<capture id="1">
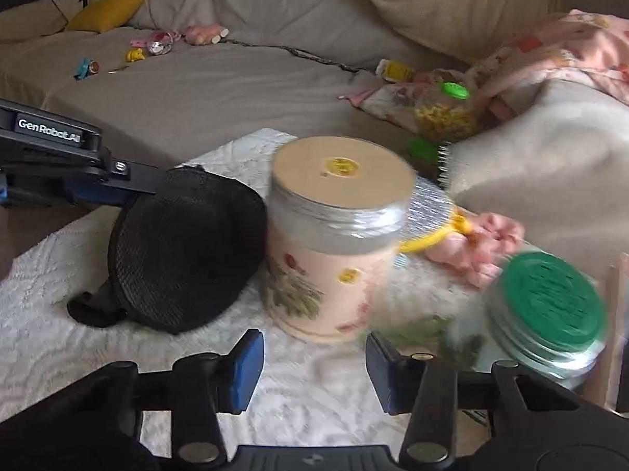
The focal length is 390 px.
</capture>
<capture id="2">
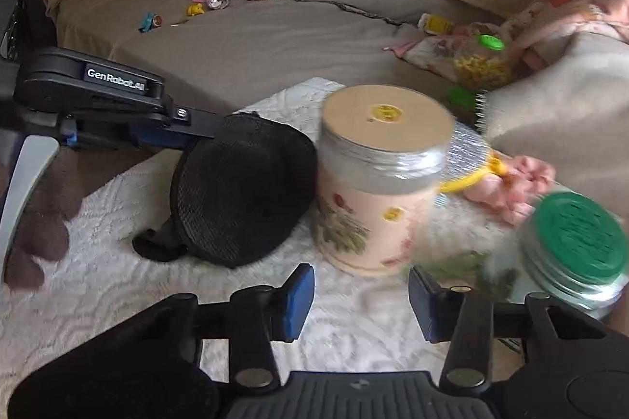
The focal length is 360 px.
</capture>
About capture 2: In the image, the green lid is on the right.
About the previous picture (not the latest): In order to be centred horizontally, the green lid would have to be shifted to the left.
